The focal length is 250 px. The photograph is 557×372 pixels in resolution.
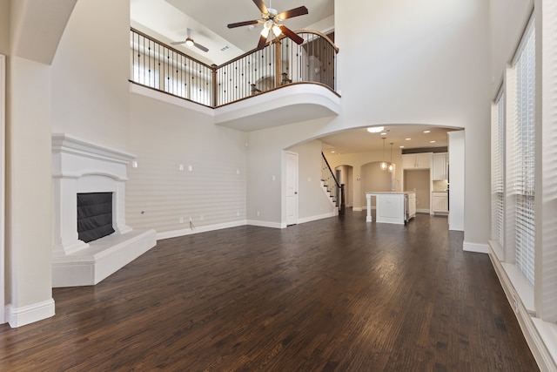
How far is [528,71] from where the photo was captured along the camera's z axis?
7.46ft

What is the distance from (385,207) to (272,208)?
144 inches

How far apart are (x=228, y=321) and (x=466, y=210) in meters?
4.51

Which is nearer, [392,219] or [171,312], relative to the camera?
[171,312]

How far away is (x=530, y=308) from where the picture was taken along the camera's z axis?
68.3 inches

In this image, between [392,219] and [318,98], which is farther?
[392,219]

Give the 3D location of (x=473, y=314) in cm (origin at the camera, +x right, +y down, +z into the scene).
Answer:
(171, 112, 216)

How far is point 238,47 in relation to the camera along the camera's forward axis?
8.89 m

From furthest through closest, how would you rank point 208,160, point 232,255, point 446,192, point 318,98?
point 446,192 → point 208,160 → point 318,98 → point 232,255

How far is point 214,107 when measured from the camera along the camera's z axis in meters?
6.43

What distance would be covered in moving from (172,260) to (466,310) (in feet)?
12.2

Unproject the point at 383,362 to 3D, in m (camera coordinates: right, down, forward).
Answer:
(0.66, 1.11, 1.54)

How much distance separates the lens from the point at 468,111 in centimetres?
439

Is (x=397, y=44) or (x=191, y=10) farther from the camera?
(x=191, y=10)

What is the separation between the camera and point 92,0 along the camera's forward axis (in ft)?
12.0

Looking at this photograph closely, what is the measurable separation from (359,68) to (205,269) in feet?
16.8

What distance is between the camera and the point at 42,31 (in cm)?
188

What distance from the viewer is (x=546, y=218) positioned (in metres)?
1.58

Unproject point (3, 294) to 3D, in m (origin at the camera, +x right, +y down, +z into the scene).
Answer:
(-2.24, 0.88, 2.00)

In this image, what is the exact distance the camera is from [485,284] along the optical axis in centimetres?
283

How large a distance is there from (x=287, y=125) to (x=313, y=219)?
3.37 metres

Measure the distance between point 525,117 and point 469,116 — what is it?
2.30 meters

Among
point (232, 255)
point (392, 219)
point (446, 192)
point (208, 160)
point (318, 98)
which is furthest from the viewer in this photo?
point (446, 192)
